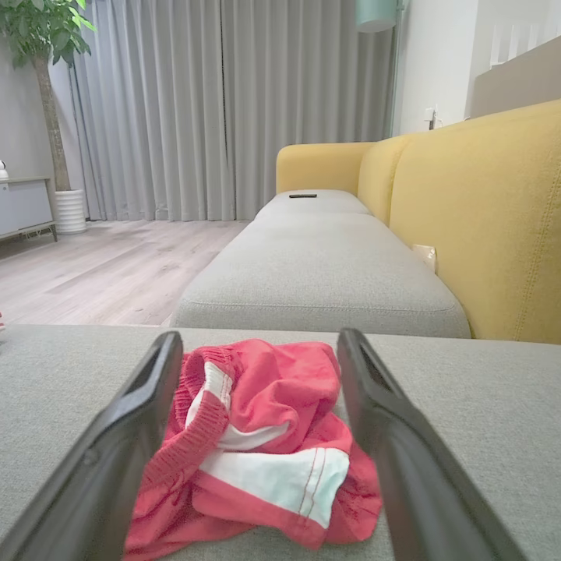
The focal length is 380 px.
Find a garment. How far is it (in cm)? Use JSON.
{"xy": [259, 464], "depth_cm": 20.7}
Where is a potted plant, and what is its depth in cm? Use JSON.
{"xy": [37, 24], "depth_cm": 274.6}
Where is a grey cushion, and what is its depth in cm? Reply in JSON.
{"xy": [314, 271], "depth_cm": 78.9}
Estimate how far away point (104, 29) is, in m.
3.449
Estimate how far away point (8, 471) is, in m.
0.273
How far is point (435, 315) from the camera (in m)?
0.682
